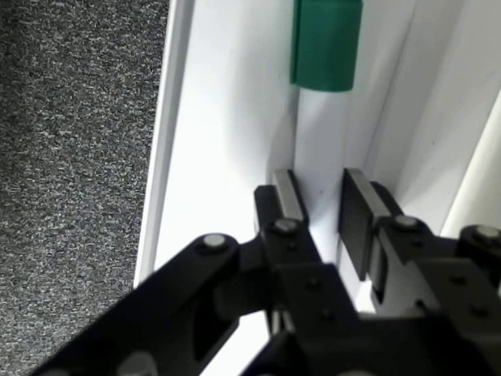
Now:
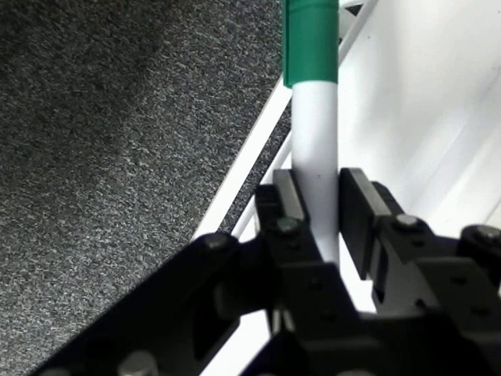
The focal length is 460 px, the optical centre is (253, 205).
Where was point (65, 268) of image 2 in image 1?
[31, 267]
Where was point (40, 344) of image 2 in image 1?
[40, 346]
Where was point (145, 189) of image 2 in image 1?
[78, 158]
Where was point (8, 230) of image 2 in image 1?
out of view
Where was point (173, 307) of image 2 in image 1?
on the gripper
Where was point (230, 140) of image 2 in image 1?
[149, 72]
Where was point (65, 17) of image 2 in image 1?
out of view
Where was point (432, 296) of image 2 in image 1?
on the gripper
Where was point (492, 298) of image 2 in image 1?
on the gripper
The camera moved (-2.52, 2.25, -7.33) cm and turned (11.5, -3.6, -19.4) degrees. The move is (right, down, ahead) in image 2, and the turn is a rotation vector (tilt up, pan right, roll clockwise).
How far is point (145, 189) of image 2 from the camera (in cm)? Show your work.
In image 1: (78, 158)
Lens distortion: small
Corrected for the turn = (78, 158) rotated by (-11.5, 3.6, 19.4) degrees = (121, 200)
Parallax in x = 121 − 145 = -24 px
Pixels from centre = 121 − 253 = -132 px
Depth = (focal length × move right − pixels from centre × move ahead) ÷ parallax = (460 × (-2.52) − (-132) × (-7.33)) ÷ (-24) = (-1159.2 − 967.56) ÷ (-24) = -2126.76 ÷ (-24) = 88.6 cm
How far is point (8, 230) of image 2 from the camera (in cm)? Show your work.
In image 1: out of view, so can't triangulate
Depth by eye ≈ 88.7 cm
